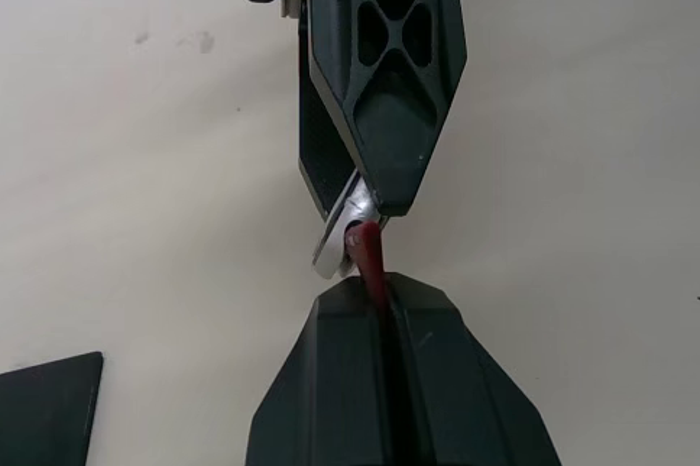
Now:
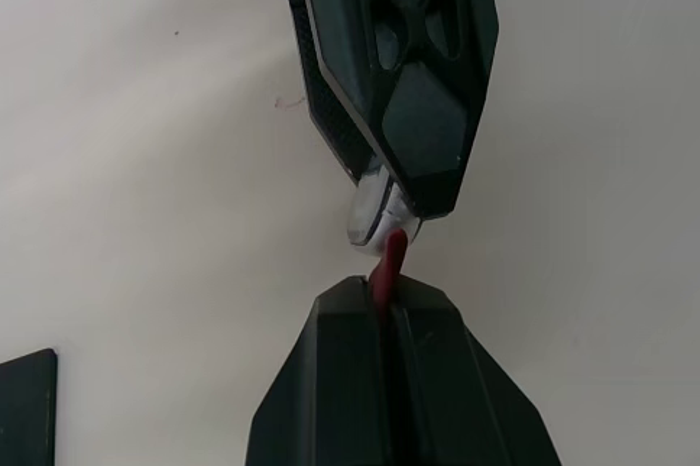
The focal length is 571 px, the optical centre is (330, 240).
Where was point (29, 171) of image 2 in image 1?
[99, 208]
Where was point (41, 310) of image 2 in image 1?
[94, 322]
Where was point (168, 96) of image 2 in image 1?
[224, 160]
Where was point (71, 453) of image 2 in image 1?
[104, 441]
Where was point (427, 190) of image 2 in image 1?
moved
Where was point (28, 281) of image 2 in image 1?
[86, 297]
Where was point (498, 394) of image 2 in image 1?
on the gripper
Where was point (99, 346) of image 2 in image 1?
[139, 355]
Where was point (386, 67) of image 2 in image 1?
moved
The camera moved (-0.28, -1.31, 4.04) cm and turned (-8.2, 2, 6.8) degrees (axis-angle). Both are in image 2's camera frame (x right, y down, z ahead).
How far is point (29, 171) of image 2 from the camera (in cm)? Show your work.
Match in image 1: (99, 208)
Lens distortion: small
Corrected for the turn = (99, 208) rotated by (8.2, -2, -6.8) degrees = (65, 154)
Disparity in x = 65 - 29 = 36 px
Pixels from centre = 65 - 330 = -265 px
Depth = (focal length · move right - pixels from centre · move ahead) / disparity = (571 · (-0.28) - (-265) · 4.04) / 36 = (-159.88 - (-1070.6)) / 36 = 910.72 / 36 = 25.3 cm
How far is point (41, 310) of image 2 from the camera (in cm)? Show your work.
Match in image 1: (94, 322)
Lens distortion: small
Corrected for the turn = (94, 322) rotated by (8.2, -2, -6.8) degrees = (80, 269)
Disparity in y = 269 - 310 = -41 px
Pixels from centre = 269 - 240 = 29 px
Depth = (focal length · move down - pixels from centre · move ahead) / disparity = (571 · (-1.31) - 29 · 4.04) / (-41) = (-748.01 - 117.16) / (-41) = -865.17 / (-41) = 21.1 cm
